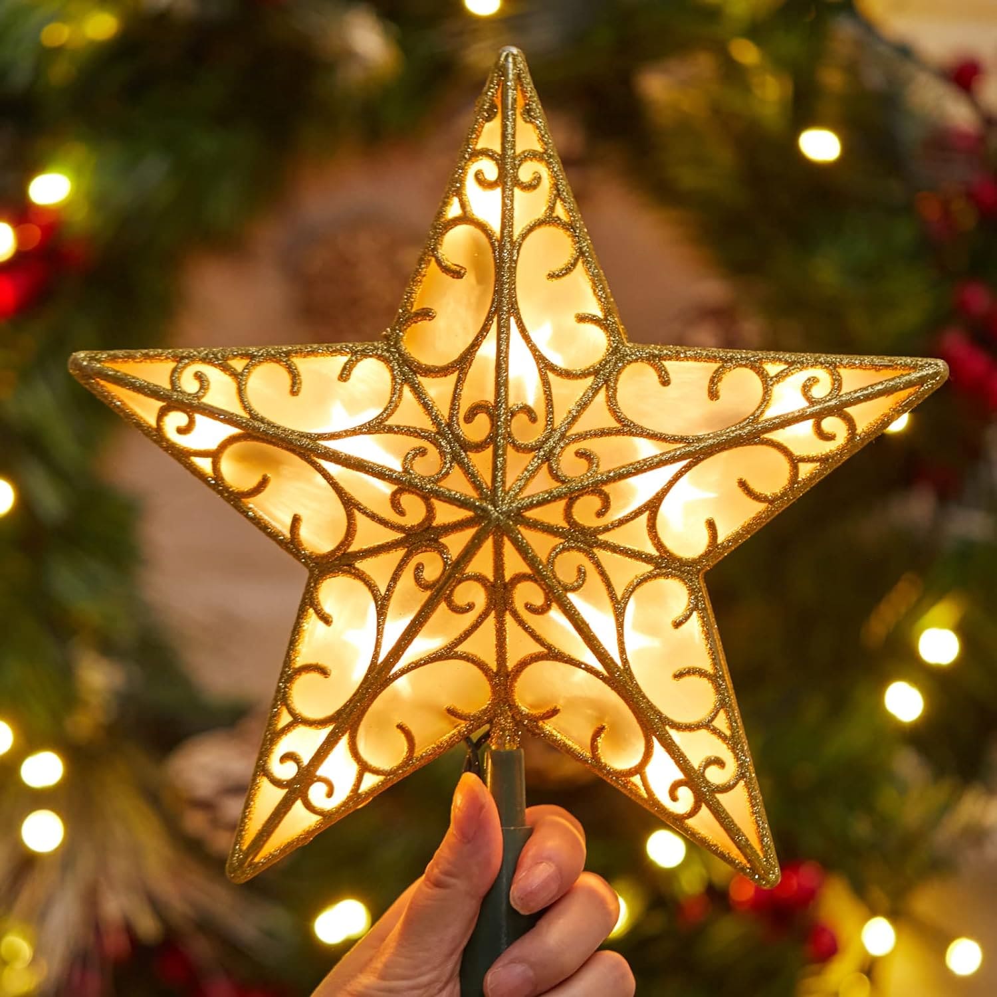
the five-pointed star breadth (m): 0.232
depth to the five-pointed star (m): 0.407
